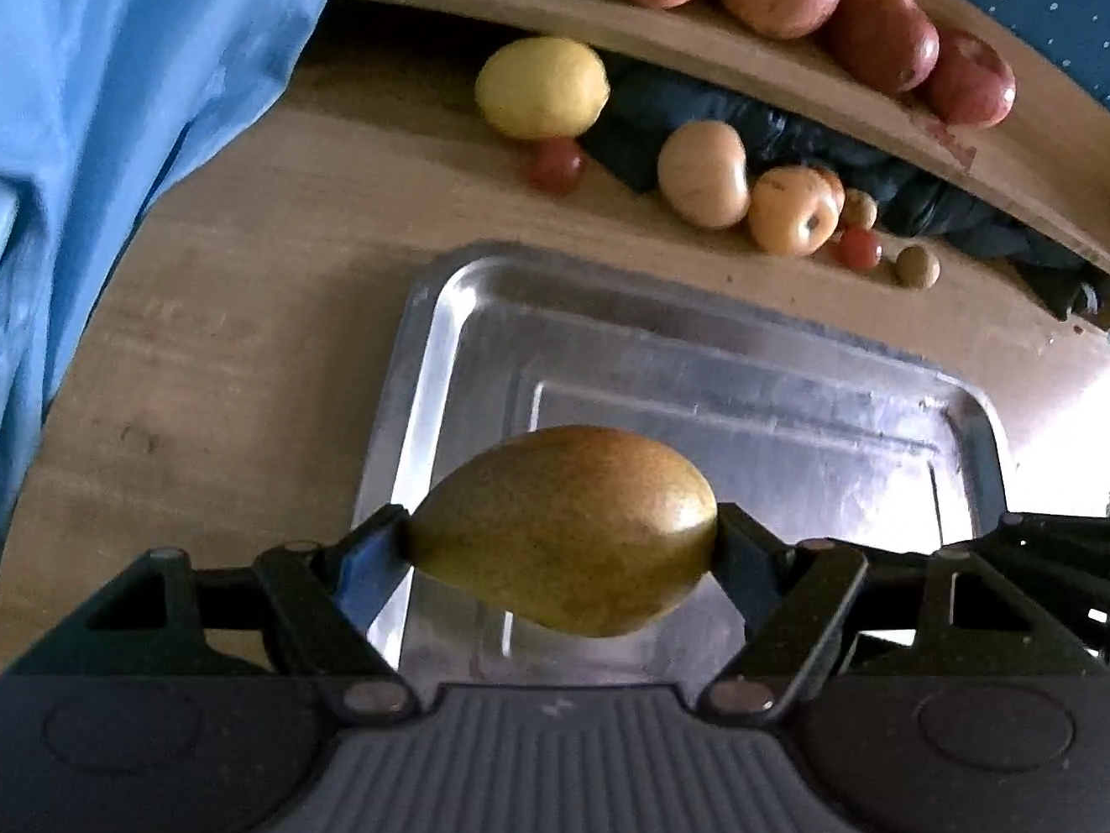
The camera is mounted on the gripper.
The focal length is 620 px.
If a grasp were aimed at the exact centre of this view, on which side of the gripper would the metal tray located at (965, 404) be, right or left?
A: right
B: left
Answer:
A
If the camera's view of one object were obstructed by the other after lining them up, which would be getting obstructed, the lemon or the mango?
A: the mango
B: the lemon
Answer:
B
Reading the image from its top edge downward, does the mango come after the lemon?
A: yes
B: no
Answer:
A
